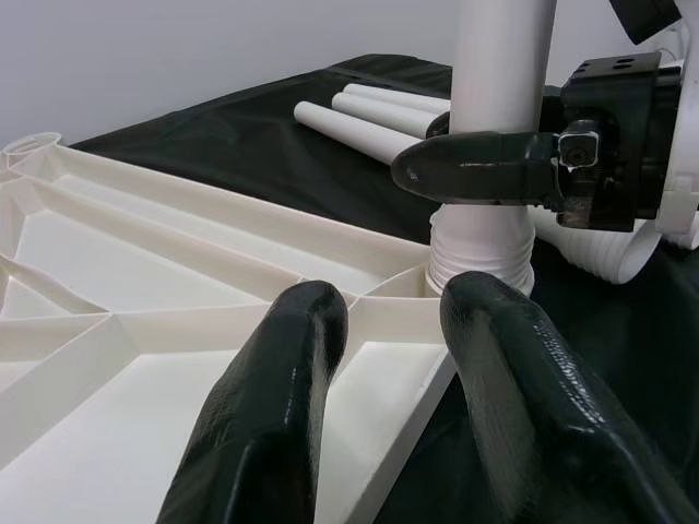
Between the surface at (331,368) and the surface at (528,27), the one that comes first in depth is the surface at (331,368).
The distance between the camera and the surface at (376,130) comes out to 364 millimetres.
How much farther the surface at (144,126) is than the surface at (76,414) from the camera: 351 millimetres.
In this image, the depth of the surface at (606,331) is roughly 208 millimetres.
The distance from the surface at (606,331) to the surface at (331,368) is 174 millimetres.
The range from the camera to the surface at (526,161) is 146 millimetres.
